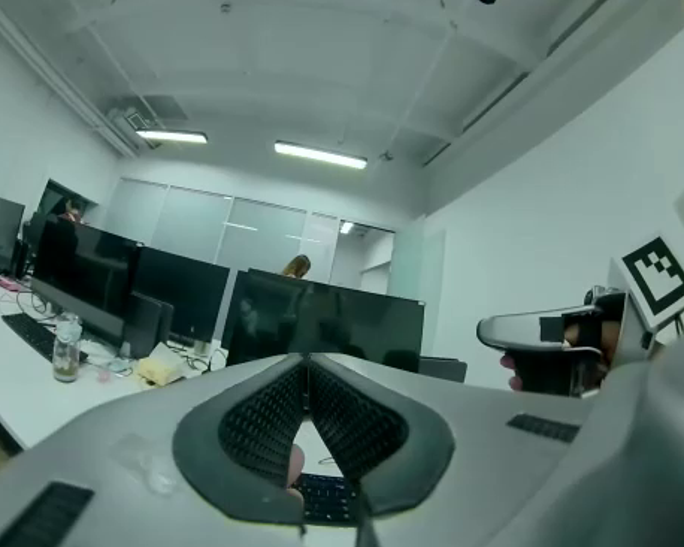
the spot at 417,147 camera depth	3.26 m
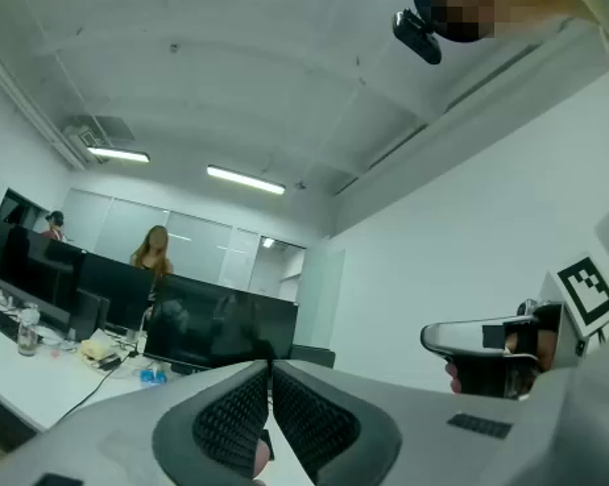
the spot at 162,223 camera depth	2.82 m
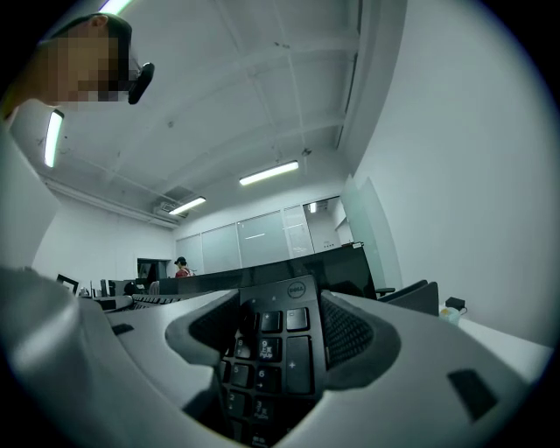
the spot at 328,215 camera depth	3.02 m
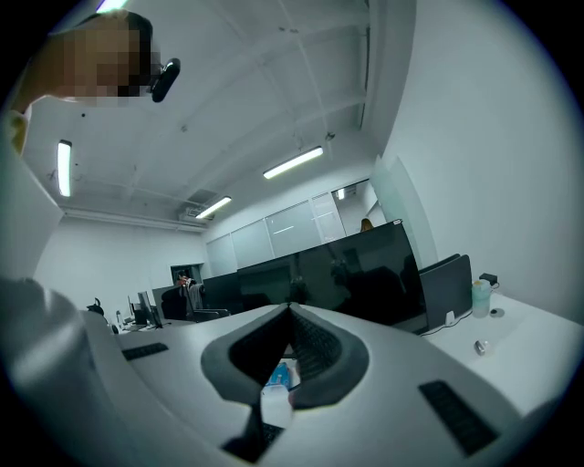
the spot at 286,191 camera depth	3.13 m
